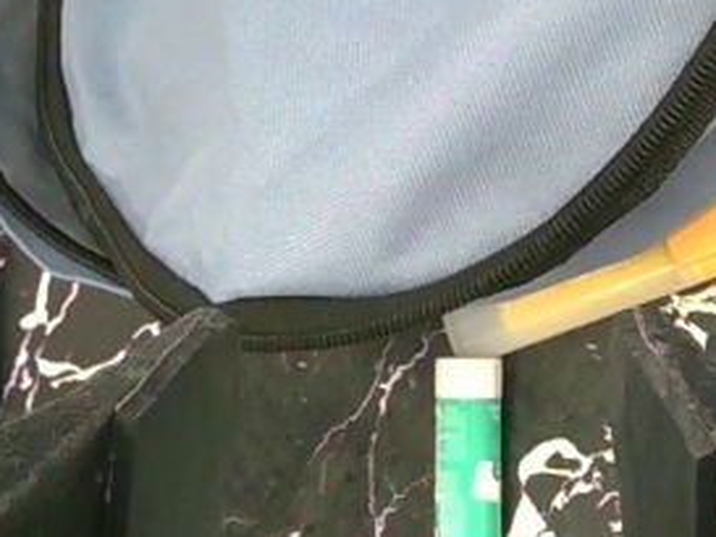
- closer to viewer the surface at (594, 407) vs the surface at (350, 82): surface at (350, 82)
- d(the surface at (56, 383), the surface at (691, 119)) (cm): 29.2
- the surface at (691, 119) vs the surface at (56, 383) nearer camera: surface at (691, 119)
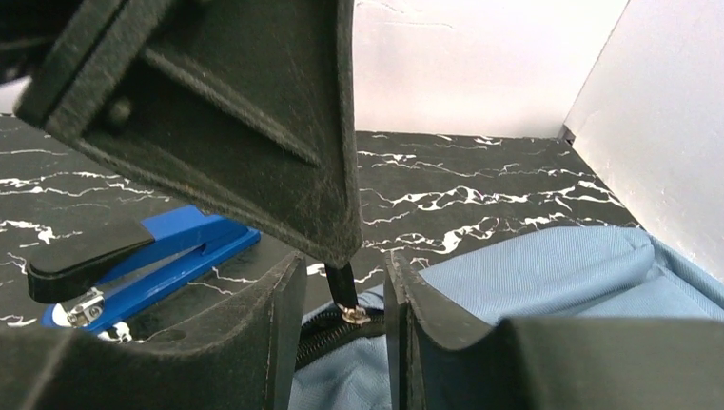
- closer to viewer the surface at (319, 250) vs the surface at (495, 133): surface at (319, 250)
- d(the surface at (479, 231), the surface at (221, 121)) (cm): 33.2
- the surface at (207, 107) vs the surface at (48, 28) nearer camera: surface at (48, 28)
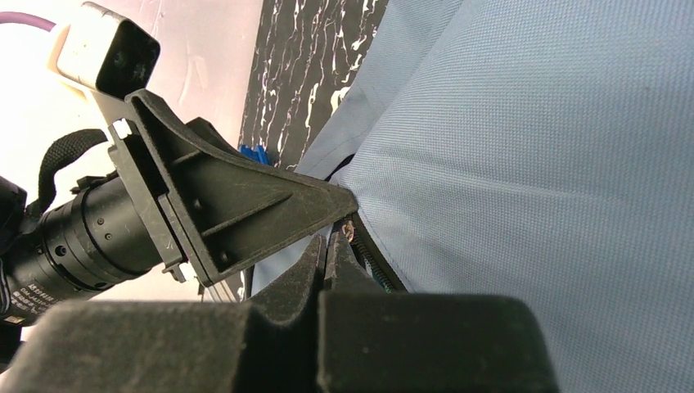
- closer to viewer the surface at (549, 211) vs the surface at (232, 231): surface at (549, 211)
- d(the surface at (413, 198), the surface at (232, 231)) (cm): 9.4
- the surface at (38, 209) vs the surface at (461, 99) nearer camera: surface at (461, 99)
